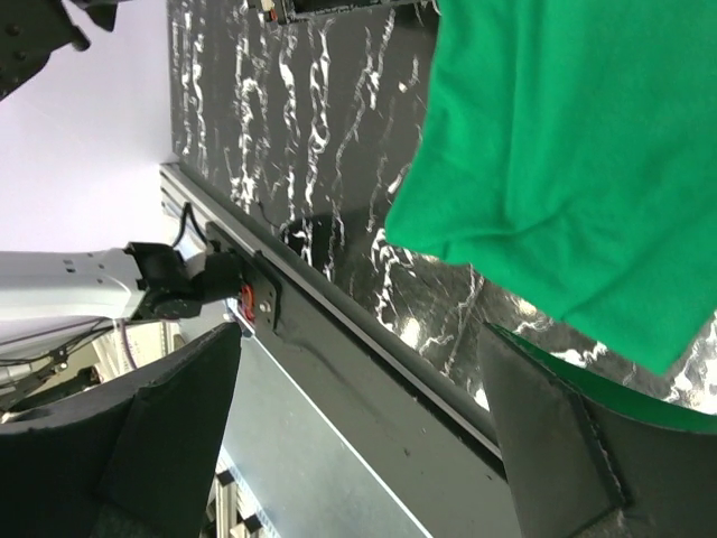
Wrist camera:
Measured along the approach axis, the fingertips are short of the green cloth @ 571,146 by 11 cm.
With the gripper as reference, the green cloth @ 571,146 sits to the right.
